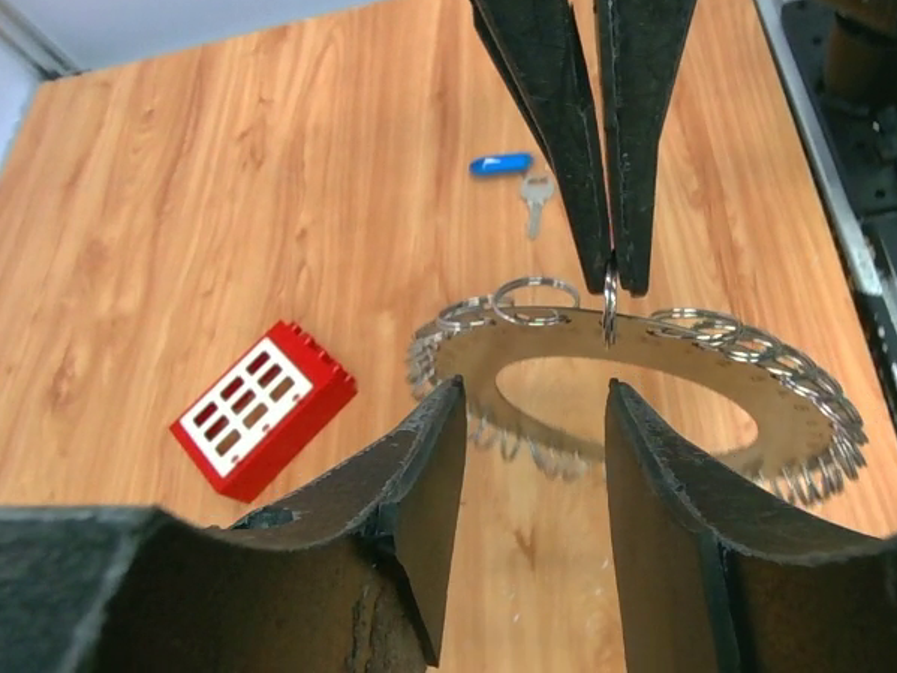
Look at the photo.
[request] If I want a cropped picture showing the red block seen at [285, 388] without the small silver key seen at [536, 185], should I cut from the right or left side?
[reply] right
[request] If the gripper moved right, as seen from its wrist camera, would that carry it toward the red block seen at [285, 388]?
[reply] no
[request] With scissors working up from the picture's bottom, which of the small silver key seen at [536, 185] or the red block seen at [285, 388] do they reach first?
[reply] the red block
